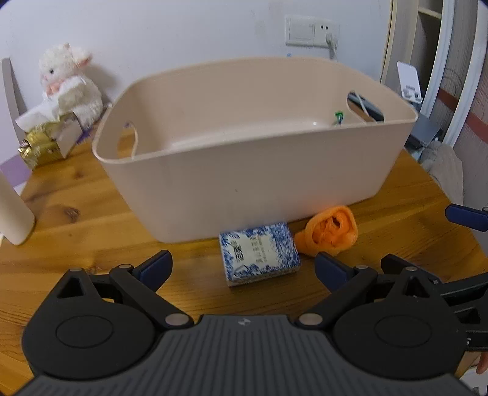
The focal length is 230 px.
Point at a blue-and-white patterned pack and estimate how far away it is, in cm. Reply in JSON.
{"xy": [263, 252], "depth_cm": 18.7}
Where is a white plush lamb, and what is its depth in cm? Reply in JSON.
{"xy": [70, 91], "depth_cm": 33.6}
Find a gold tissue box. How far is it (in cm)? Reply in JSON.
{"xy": [56, 147], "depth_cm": 32.0}
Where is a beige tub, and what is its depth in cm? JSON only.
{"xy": [241, 145], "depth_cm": 13.0}
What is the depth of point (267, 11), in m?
0.434
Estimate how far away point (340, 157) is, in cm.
16.0
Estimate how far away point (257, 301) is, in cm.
17.9
